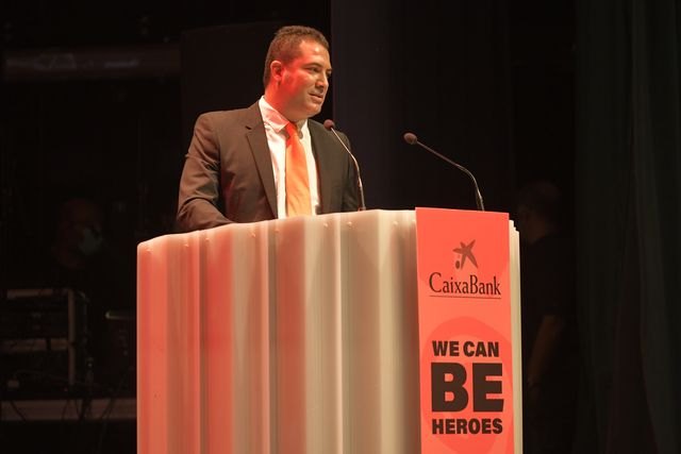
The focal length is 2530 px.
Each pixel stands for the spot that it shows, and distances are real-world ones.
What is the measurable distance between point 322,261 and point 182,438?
757mm

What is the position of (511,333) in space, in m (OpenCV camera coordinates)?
(0.37, 0.23, 5.48)

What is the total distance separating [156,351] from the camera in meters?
5.93

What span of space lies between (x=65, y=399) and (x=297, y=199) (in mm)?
6523

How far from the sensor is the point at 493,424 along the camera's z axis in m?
5.34

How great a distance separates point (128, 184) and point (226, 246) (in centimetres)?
1298

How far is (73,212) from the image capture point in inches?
562

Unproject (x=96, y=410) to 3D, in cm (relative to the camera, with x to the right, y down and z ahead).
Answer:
(-131, 99, 1356)

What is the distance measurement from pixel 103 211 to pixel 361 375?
40.8 ft

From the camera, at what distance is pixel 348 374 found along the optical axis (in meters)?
5.23

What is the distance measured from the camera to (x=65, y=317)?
1300 centimetres

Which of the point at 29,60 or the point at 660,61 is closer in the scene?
the point at 660,61

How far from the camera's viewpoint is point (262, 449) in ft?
17.5

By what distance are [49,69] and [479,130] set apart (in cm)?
665

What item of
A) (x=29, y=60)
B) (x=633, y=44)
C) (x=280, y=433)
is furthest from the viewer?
(x=29, y=60)

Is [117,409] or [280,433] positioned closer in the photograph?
[280,433]

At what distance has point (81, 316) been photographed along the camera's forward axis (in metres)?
13.1

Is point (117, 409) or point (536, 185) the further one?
point (117, 409)

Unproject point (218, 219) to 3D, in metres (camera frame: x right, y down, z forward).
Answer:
(-0.30, -0.02, 6.16)

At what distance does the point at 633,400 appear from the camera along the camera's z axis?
928cm

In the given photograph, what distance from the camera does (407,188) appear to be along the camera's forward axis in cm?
1045

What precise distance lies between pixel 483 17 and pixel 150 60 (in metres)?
6.22

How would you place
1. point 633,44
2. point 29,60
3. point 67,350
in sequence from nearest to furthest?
point 633,44 → point 67,350 → point 29,60
